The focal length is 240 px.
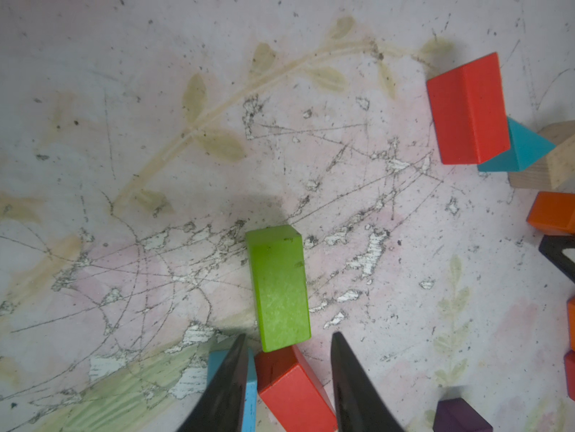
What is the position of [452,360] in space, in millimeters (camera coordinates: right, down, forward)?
(152, 124, 223)

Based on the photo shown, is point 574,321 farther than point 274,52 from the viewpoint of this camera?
Yes

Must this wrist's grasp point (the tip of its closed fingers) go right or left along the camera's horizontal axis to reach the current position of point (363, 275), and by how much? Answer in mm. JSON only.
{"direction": "right", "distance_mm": 56}

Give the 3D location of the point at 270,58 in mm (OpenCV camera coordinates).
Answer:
(-10, -88, 143)

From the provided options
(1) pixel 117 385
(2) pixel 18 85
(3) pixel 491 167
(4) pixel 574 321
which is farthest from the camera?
(4) pixel 574 321

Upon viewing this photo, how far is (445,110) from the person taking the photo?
0.546 ft

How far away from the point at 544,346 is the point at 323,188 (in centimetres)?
30.4

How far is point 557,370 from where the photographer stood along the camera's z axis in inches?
10.54

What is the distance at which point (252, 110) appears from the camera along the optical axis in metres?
0.146

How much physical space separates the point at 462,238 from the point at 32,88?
295 mm

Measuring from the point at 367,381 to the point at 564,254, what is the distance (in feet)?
0.814

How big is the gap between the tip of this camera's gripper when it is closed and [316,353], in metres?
0.102

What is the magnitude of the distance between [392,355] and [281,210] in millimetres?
151

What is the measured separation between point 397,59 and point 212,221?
0.527 ft

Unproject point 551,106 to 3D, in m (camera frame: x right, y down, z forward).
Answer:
(0.232, -0.090, 0.207)

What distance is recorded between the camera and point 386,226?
0.183 meters

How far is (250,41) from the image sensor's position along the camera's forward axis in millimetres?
139

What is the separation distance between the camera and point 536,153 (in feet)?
0.558

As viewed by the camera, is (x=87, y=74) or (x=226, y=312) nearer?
(x=87, y=74)

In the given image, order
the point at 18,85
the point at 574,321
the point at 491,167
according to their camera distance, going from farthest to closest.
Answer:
the point at 574,321 → the point at 491,167 → the point at 18,85

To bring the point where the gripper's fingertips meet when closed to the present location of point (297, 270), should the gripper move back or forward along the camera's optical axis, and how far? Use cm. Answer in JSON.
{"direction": "forward", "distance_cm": 4.1}

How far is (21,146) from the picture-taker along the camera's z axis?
0.121 metres

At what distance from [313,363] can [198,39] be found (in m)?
0.213

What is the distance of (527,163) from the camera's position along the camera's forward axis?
169mm

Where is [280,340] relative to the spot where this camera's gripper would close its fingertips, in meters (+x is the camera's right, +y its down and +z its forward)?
(-0.006, 0.018, 0.045)

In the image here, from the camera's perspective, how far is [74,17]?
0.387 feet

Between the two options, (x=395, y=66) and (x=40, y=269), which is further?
(x=395, y=66)
